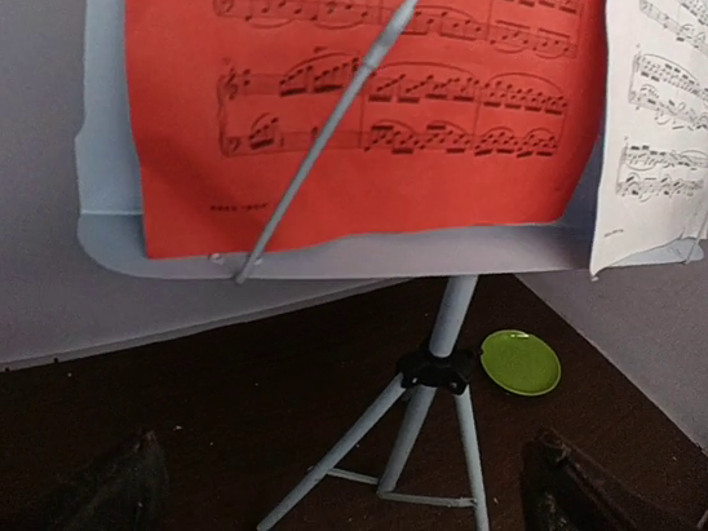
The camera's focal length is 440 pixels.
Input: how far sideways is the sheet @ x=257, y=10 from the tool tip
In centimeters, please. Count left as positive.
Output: 2.8
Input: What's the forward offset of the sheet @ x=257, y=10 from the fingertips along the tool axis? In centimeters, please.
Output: 8.1
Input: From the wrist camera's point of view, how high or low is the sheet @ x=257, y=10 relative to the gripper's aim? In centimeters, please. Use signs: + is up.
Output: 10.0
